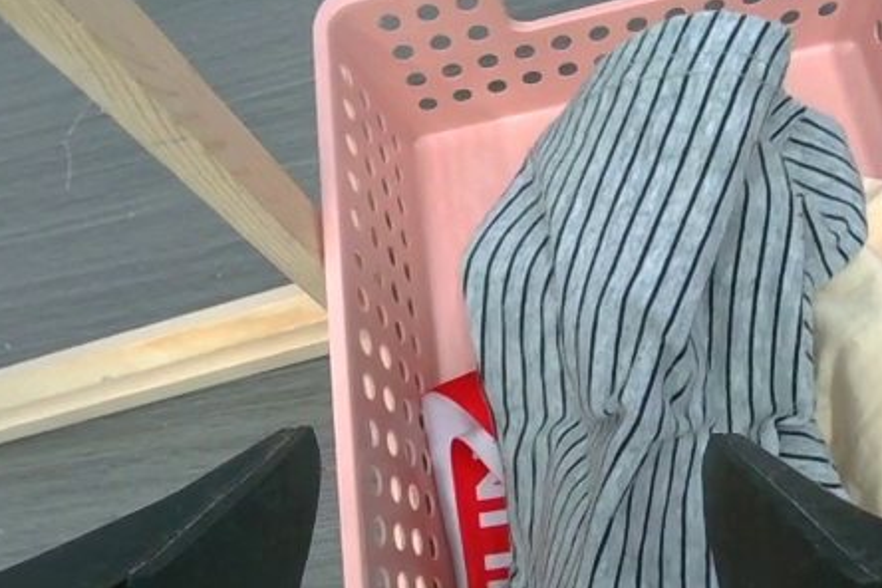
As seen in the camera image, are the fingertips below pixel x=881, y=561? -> no
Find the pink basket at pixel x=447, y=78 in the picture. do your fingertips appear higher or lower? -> lower
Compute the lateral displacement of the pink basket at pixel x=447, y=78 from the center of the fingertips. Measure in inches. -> left 1.0
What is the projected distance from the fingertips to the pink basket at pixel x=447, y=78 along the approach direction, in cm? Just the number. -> 21.9
